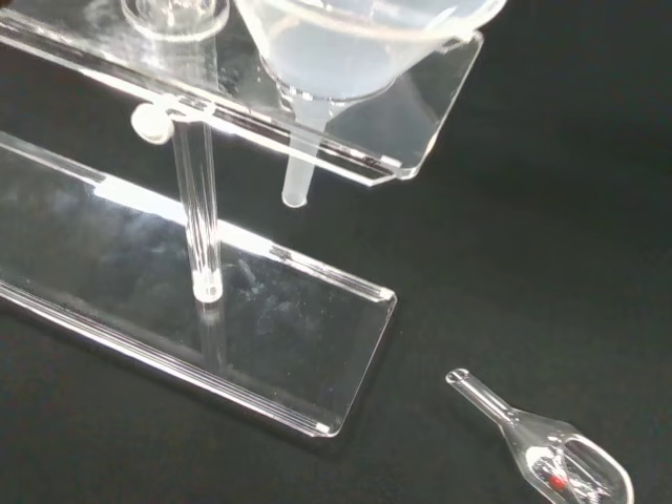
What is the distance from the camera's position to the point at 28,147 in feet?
1.366

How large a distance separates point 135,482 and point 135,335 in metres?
0.078

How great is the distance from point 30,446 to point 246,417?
0.102 meters

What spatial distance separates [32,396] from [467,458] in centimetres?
22.2

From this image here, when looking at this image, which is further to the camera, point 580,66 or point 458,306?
point 580,66

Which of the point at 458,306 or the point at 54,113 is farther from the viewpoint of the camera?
the point at 54,113

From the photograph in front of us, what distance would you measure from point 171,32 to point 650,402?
31.4cm

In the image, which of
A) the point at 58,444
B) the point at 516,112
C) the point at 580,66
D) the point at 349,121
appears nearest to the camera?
the point at 349,121

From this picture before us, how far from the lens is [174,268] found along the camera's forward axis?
37.4cm

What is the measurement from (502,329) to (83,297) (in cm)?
23.8

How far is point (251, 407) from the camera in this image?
1.088 ft

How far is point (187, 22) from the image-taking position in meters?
0.209

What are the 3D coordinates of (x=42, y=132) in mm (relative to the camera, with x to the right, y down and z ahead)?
(-194, -79, 424)

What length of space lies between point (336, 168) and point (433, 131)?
0.031 meters

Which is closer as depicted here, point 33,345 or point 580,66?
point 33,345

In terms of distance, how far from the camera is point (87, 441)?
314 millimetres

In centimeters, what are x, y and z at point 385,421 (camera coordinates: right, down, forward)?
(2.4, 8.8, 33.6)

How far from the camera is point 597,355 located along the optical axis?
374 millimetres

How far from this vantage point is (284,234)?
0.398 meters

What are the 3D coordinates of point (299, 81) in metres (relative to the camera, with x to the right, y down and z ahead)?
(-0.011, -0.050, 0.188)

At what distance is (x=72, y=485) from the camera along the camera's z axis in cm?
30.1

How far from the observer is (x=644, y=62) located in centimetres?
54.5

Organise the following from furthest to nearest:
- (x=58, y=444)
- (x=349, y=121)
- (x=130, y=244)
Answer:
1. (x=130, y=244)
2. (x=58, y=444)
3. (x=349, y=121)
